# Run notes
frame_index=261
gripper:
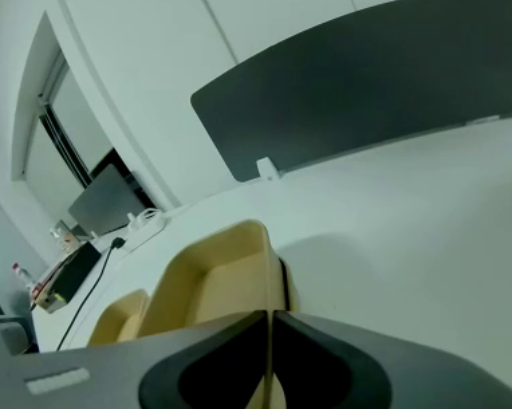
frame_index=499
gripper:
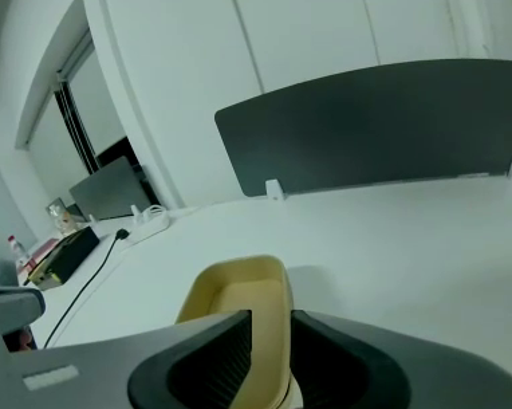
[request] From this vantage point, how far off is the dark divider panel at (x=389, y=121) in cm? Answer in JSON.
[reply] {"result_cm": 33.1}
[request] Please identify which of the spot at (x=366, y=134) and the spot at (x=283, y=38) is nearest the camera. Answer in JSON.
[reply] {"result": "spot at (x=366, y=134)"}
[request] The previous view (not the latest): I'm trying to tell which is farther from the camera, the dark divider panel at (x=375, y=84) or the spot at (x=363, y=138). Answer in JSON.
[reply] {"result": "spot at (x=363, y=138)"}
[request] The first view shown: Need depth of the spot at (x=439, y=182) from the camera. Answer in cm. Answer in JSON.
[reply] {"result_cm": 20.9}
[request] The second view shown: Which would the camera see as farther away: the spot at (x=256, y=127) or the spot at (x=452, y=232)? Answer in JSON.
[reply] {"result": "spot at (x=256, y=127)"}
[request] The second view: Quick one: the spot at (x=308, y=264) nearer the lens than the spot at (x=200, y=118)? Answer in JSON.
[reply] {"result": true}
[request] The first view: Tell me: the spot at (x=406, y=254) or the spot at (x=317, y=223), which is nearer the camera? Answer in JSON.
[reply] {"result": "spot at (x=406, y=254)"}
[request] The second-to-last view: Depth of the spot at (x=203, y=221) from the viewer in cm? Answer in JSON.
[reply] {"result_cm": 46.3}
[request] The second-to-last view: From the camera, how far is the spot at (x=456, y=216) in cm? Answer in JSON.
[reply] {"result_cm": 16.1}
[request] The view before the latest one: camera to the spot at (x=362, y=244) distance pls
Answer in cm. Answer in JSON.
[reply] {"result_cm": 20.4}
